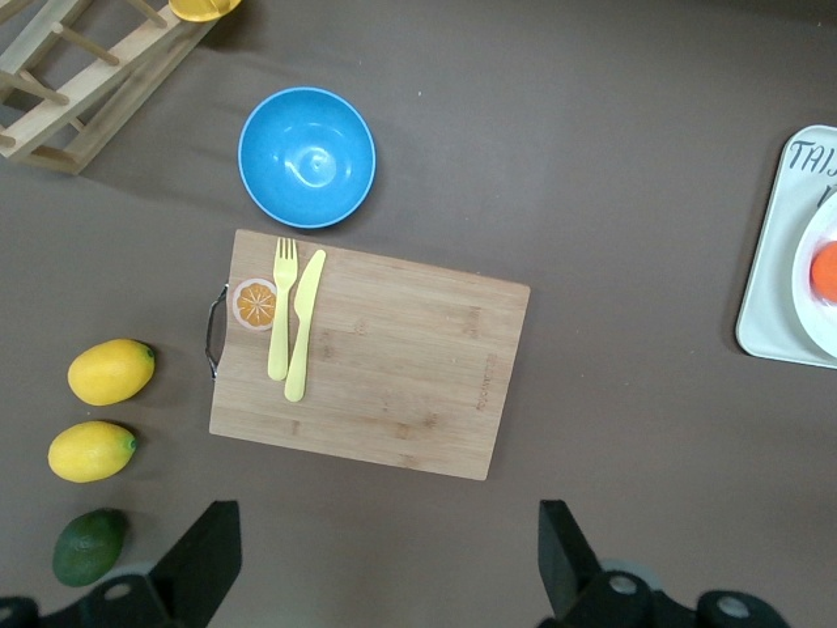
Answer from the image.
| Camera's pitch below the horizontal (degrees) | 81 |
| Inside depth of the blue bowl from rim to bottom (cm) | 4 |
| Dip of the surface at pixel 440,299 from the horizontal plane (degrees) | 0 |
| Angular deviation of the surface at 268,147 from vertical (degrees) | 44 |
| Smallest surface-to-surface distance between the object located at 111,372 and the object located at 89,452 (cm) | 3 |
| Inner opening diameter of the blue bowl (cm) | 13 |
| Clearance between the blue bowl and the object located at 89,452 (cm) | 29 |
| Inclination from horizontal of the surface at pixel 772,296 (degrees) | 1 |
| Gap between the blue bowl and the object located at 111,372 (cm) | 20 |
